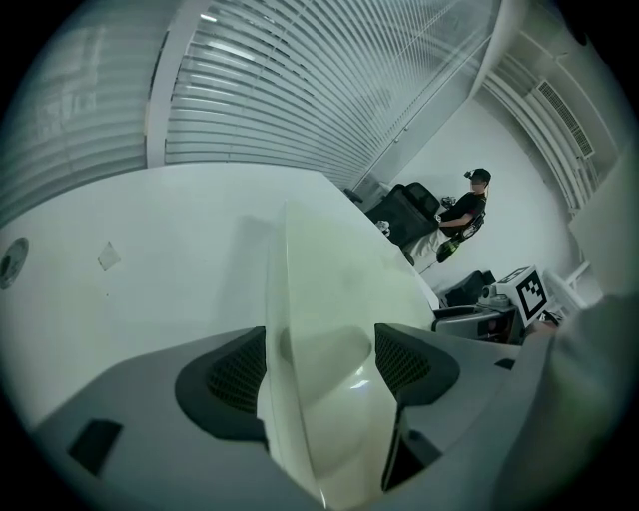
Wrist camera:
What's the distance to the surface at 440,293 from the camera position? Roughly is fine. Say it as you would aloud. eighty-three inches
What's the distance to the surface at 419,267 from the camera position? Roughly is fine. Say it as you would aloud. eighty-four inches
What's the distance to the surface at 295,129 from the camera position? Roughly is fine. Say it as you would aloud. fourteen inches
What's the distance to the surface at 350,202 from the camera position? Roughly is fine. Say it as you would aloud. nineteen inches
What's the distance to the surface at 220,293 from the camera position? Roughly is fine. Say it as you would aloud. five inches
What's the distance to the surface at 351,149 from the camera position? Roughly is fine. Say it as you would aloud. twenty-five inches
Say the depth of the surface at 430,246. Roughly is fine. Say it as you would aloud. sixty-four inches
